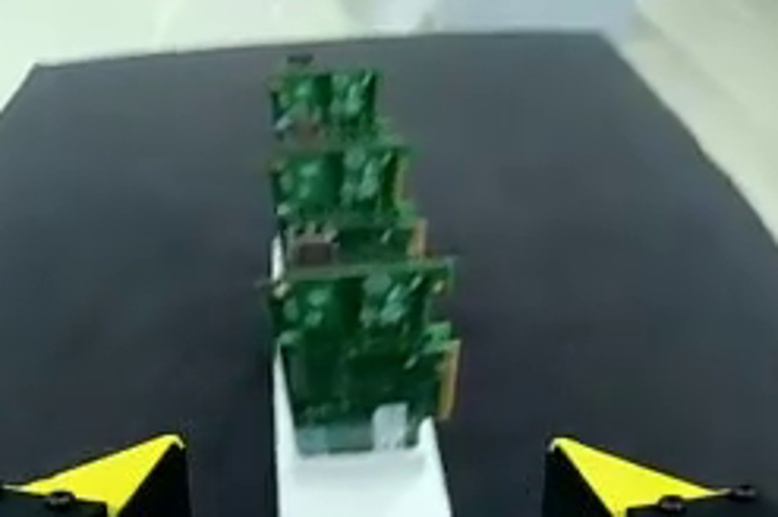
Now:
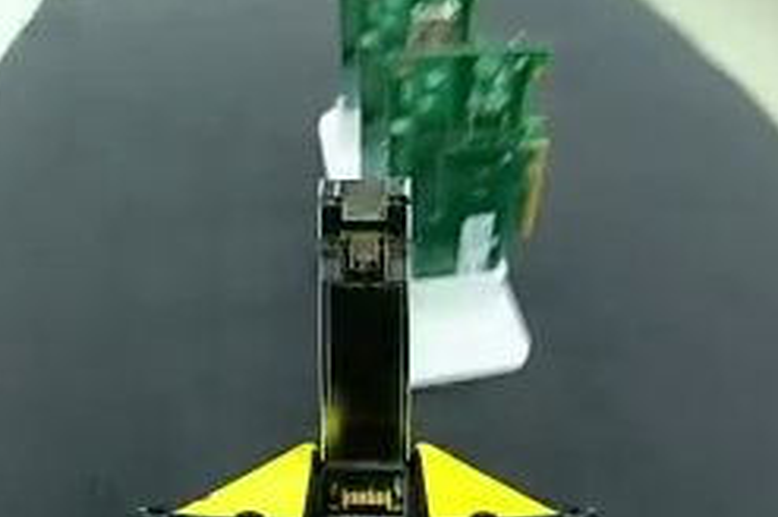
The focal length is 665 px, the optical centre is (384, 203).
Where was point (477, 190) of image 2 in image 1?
[383, 386]
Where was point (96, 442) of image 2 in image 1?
out of view
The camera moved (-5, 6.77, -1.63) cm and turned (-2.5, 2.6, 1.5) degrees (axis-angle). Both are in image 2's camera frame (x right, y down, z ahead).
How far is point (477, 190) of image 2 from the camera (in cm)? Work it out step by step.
Same point in image 1: (383, 386)
Lens distortion: small
Without the rotation = (383, 386) rotated by (2.5, -2.6, -1.5) degrees = (357, 356)
Parallax in y = 356 - 190 = 166 px
Pixels from centre = 356 - 203 = 153 px
Depth = (focal length * move down - pixels from centre * move ahead) / parallax = (665 * 6.77 - 153 * (-1.63)) / 166 = (4502.05 - (-249.39)) / 166 = 4751.44 / 166 = 28.6 cm
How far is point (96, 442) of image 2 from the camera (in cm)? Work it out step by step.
Same point in image 1: out of view, so can't triangulate
Estimated depth: about 27.1 cm
